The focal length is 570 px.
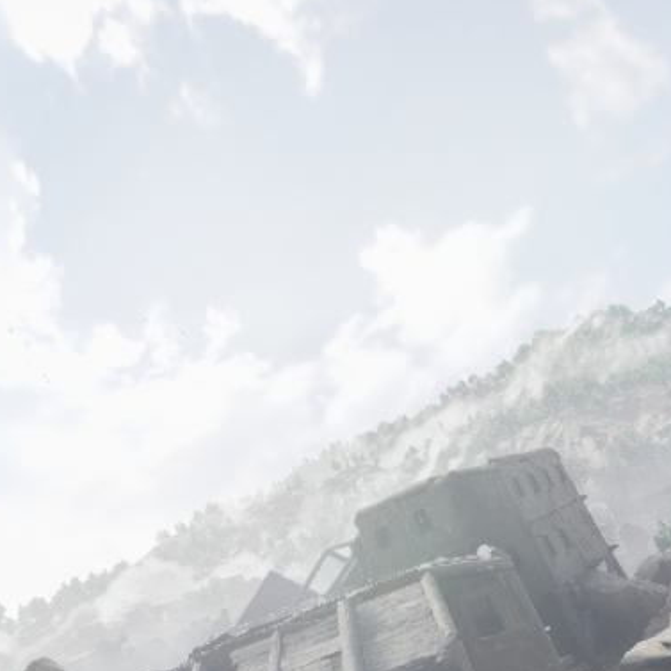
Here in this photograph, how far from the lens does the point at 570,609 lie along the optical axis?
24.6m

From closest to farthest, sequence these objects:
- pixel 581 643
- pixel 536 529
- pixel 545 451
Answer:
pixel 581 643
pixel 536 529
pixel 545 451

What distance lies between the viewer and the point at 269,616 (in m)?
44.2

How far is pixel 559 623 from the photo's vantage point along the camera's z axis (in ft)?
92.8

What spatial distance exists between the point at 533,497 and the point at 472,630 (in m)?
13.3

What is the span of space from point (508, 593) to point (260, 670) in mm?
7038

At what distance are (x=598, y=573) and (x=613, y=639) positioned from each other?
2.99m

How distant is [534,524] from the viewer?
87.6 feet

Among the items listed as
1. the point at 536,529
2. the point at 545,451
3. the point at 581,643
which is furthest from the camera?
the point at 545,451

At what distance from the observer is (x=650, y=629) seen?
2171 cm

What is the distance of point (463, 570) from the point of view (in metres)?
16.8

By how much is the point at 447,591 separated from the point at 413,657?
3.03 meters

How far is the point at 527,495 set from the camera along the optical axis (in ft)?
91.2

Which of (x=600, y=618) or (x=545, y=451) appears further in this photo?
(x=545, y=451)

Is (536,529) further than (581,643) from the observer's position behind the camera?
Yes

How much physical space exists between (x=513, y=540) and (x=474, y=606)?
357 centimetres

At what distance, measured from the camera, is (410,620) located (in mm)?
15421

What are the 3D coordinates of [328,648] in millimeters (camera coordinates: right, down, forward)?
(-224, 8058, 15374)

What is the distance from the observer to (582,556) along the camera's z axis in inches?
1136

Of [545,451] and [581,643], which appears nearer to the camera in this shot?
[581,643]

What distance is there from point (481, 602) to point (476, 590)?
11.4 m

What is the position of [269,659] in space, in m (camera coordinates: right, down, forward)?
(-1.82, 8.68, 15.98)

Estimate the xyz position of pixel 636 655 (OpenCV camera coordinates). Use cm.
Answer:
(874, 929, 1762)
